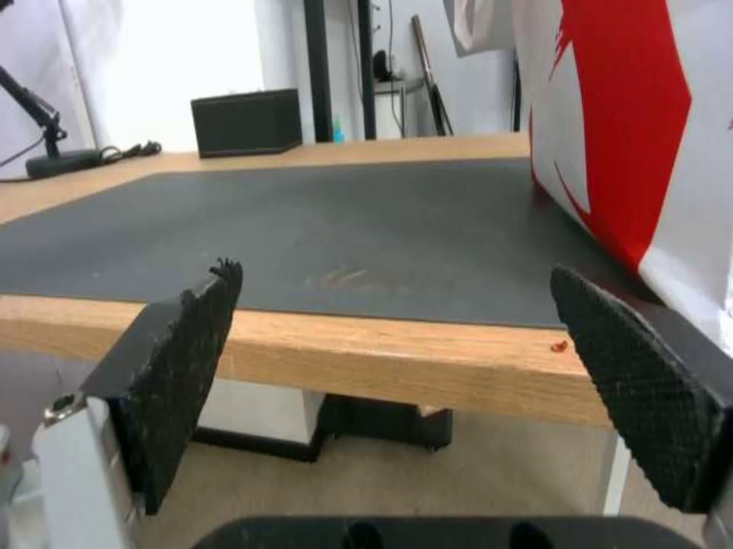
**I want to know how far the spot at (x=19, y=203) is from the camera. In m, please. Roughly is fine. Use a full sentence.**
The range from the camera to the spot at (x=19, y=203) is 0.64 m.

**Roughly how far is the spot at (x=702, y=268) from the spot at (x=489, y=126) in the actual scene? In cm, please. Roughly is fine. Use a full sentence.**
From the spot at (x=702, y=268) to the spot at (x=489, y=126) it is 286 cm.

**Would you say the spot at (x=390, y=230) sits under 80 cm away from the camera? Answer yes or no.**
Yes

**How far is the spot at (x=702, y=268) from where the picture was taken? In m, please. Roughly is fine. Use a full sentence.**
The spot at (x=702, y=268) appears at a camera distance of 0.17 m.

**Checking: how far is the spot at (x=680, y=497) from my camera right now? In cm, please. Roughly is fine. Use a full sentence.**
Looking through the camera, the spot at (x=680, y=497) is about 8 cm away.

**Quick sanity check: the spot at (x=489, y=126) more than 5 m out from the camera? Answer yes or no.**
No

